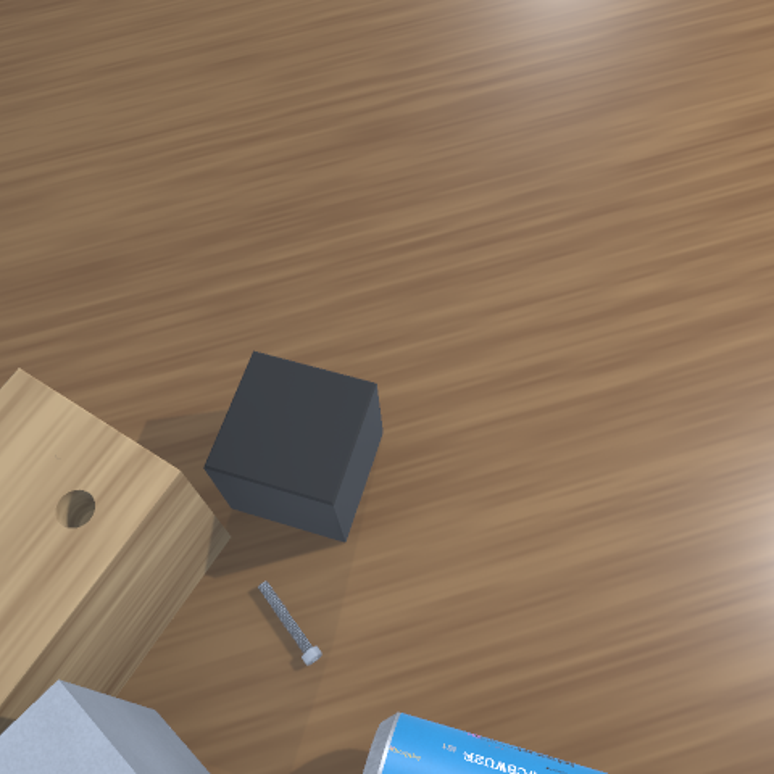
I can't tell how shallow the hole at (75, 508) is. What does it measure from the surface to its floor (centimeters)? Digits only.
1.7
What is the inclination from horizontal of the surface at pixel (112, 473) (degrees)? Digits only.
0
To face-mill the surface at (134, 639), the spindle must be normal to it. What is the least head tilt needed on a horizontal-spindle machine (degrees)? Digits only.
0
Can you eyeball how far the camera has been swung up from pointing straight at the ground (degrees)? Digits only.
26
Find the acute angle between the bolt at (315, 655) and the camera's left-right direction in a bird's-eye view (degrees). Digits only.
53
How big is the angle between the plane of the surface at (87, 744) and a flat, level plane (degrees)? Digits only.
0
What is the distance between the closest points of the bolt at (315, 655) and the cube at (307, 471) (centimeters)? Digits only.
2.1
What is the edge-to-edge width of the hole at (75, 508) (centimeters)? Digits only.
1.1
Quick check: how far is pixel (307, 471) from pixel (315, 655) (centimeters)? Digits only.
6.2
